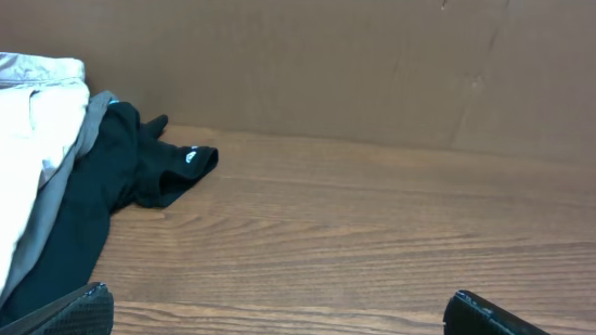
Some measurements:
Q1. How far does the brown cardboard wall located at 367,59 lie from the point of view of this shot?
A1. 0.571 m or so.

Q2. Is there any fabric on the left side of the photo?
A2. Yes, there is fabric.

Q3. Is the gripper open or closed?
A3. The gripper is open.

Q4. Compute the depth of the spot at pixel 13,111 in camera coordinates.
A4. Looks like 0.376 m.

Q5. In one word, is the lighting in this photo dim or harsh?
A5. Dim

Q6. closer one? the spot at pixel 5,56 / the spot at pixel 433,41
A6. Looks like the spot at pixel 5,56.

Q7. Depth to the spot at pixel 312,291, please.
A7. About 0.320 m.

